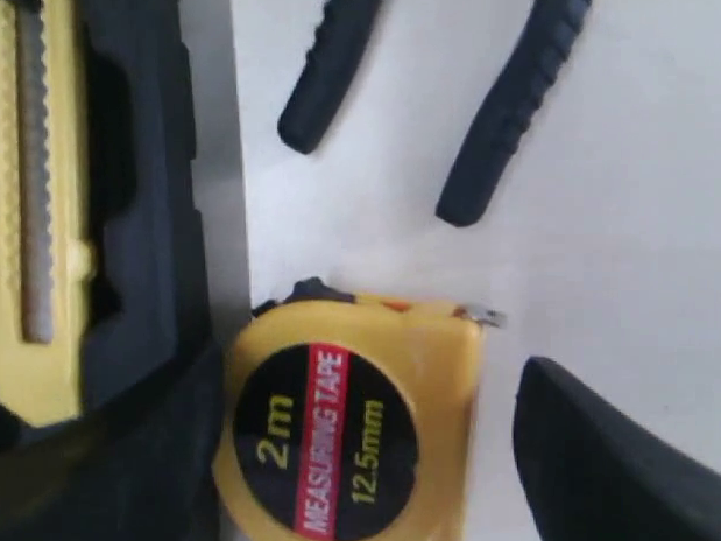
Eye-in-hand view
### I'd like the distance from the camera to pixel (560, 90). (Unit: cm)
13.1cm.

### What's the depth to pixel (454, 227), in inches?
5.4in.

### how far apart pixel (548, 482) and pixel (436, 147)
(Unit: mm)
75mm.

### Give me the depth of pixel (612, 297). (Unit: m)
0.134m.

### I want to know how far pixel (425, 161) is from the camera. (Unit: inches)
5.3in.

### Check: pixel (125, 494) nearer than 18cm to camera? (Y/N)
Y.

